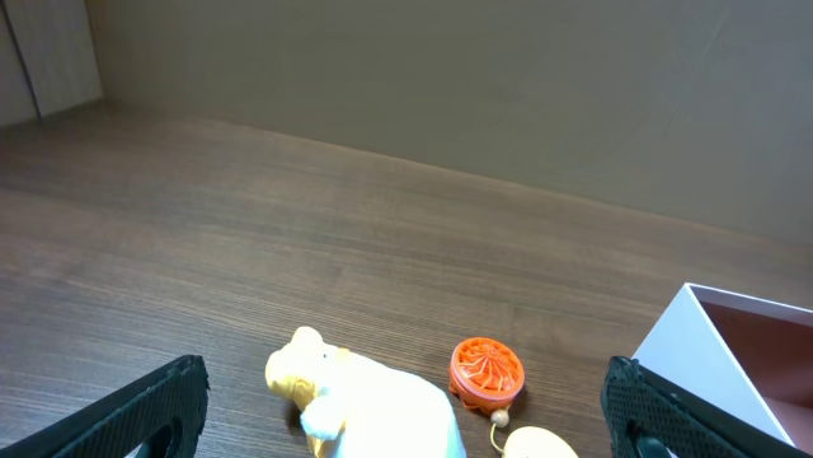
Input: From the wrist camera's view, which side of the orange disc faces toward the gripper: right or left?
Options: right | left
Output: left
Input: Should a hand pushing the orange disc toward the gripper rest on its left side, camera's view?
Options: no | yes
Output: no
